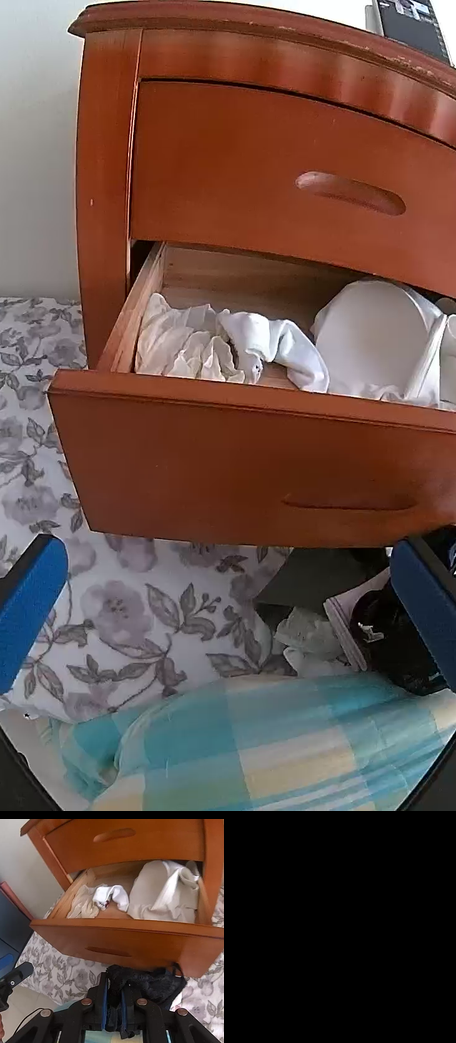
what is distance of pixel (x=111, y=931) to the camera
185 millimeters
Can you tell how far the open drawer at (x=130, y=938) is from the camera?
185 millimeters
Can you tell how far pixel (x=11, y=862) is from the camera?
852 millimeters
